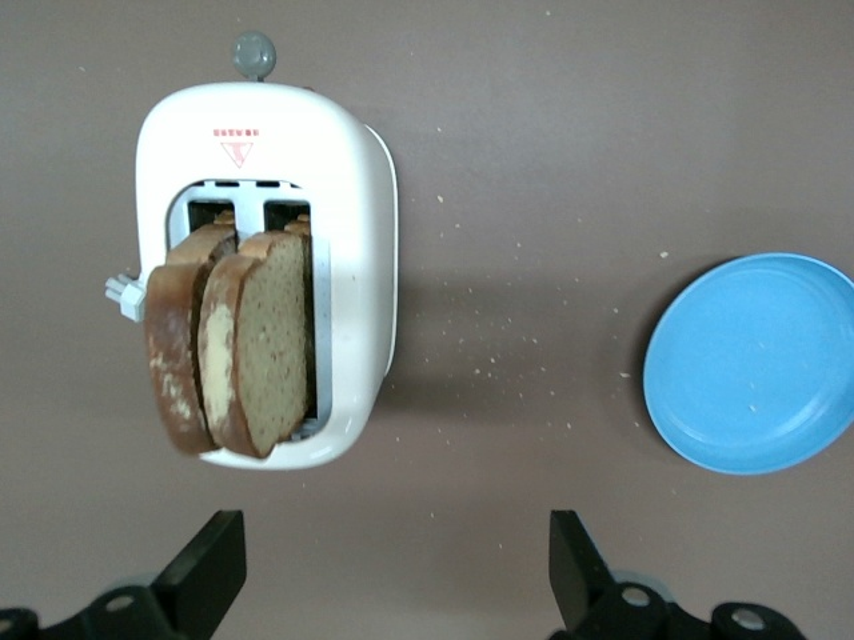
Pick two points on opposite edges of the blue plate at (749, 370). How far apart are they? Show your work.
Real span ≈ 19.5 cm
Edge pixels: (748, 258), (748, 474)
Apparent span = 474 − 258 = 216 px
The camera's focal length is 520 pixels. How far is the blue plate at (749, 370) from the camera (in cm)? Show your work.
Distance = focal length × real span ÷ apparent span = 520 × 19.5 ÷ 216 = 46.9 cm
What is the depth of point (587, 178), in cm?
42.5
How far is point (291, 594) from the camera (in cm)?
52.2
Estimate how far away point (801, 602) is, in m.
0.518
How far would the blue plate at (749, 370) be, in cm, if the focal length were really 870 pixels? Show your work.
Distance = focal length × real span ÷ apparent span = 870 × 19.5 ÷ 216 = 78.5 cm
